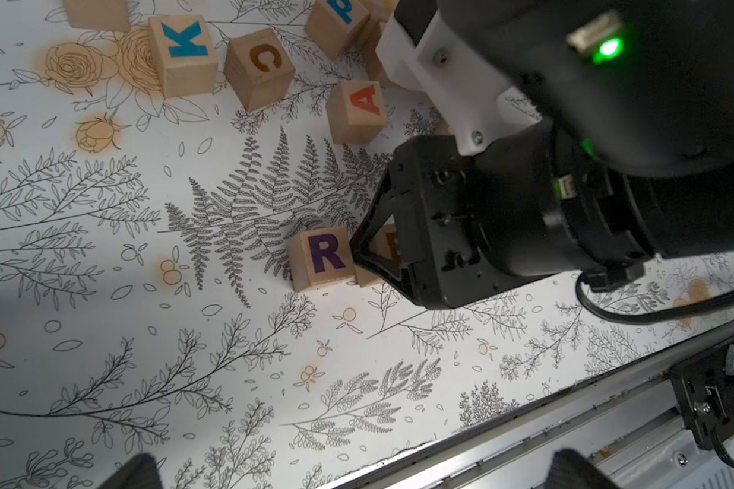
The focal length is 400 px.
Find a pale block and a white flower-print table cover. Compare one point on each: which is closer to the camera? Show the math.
Pale block: pixel (258, 64), depth: about 24.0 cm
White flower-print table cover: pixel (37, 307), depth: about 19.2 cm
Compare the depths: 19.2 < 24.0
Closer: white flower-print table cover
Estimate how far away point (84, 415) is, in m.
0.190
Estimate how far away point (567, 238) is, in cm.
13.4
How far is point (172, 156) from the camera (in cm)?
23.3
